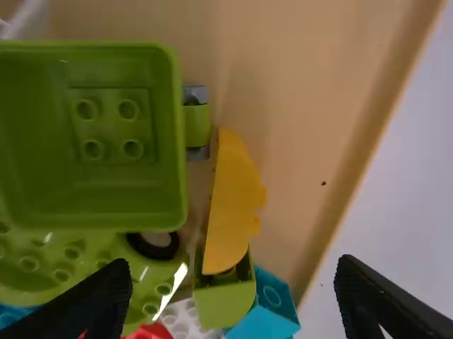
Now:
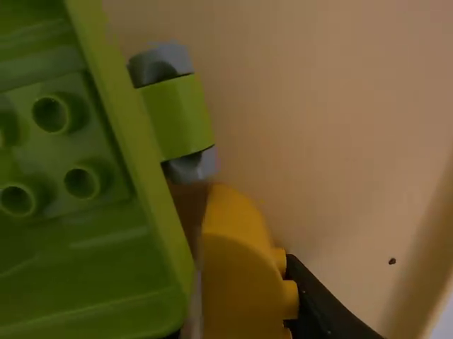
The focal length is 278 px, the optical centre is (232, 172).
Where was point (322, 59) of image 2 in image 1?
[282, 52]
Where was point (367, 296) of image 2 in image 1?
[307, 208]
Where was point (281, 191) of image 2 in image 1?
[254, 135]
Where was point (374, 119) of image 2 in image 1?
[313, 91]
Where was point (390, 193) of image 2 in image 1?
[322, 139]
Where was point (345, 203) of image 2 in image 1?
[294, 145]
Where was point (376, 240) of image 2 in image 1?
[313, 170]
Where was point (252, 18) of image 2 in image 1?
[239, 23]
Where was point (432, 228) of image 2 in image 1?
[348, 163]
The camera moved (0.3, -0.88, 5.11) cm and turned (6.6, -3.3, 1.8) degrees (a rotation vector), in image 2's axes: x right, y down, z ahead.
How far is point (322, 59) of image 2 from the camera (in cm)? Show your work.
Same point in image 1: (282, 52)
Lens distortion: small
Without the rotation = (282, 52) rotated by (-6.6, 3.3, -1.8) degrees = (293, 86)
Parallax in x = 293 − 322 = -29 px
Pixels from centre = 293 − 232 = 61 px
Depth = (focal length × move right − pixels from centre × move ahead) ÷ parallax = (278 × 0.3 − 61 × 5.11) ÷ (-29) = (83.4 − 311.71) ÷ (-29) = -228.31 ÷ (-29) = 7.9 cm
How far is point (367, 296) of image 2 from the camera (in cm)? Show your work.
Same point in image 1: (307, 208)
Lens distortion: small
Without the rotation = (307, 208) rotated by (-6.6, 3.3, -1.8) degrees = (328, 239)
Parallax in y = 239 − 296 = -57 px
Pixels from centre = 239 − 172 = 67 px
Depth = (focal length × move down − pixels from centre × move ahead) ÷ parallax = (278 × (-0.88) − 67 × 5.11) ÷ (-57) = (-244.64 − 342.37) ÷ (-57) = -587.01 ÷ (-57) = 10.3 cm
